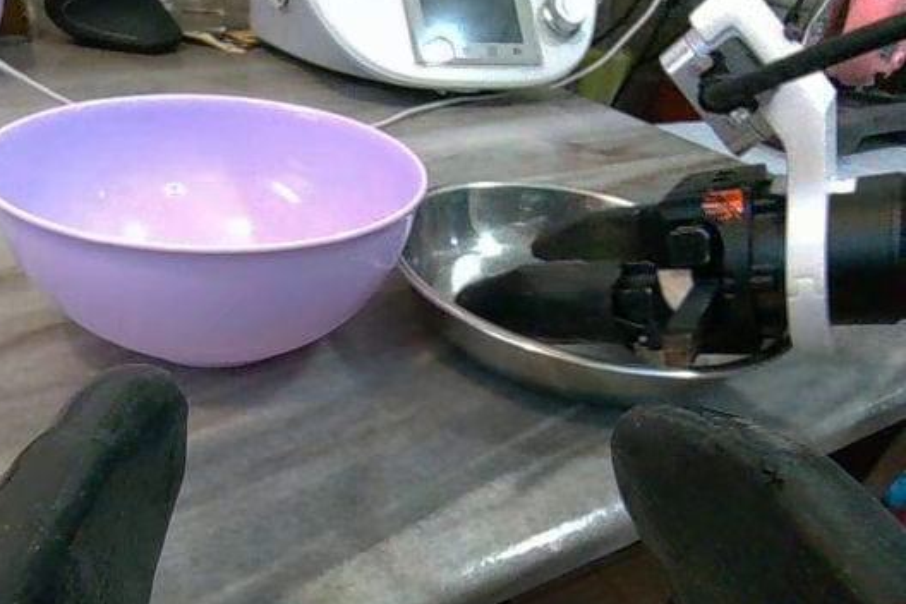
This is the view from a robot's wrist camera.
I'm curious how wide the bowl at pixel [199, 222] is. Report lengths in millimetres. Around 118 millimetres across.
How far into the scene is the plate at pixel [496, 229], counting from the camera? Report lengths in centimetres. The plate at pixel [496, 229] sits about 32.3 centimetres away.
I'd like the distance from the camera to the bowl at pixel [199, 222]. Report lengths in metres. The bowl at pixel [199, 222] sits about 0.290 metres away.
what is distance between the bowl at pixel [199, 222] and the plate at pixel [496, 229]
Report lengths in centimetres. roughly 13.4 centimetres
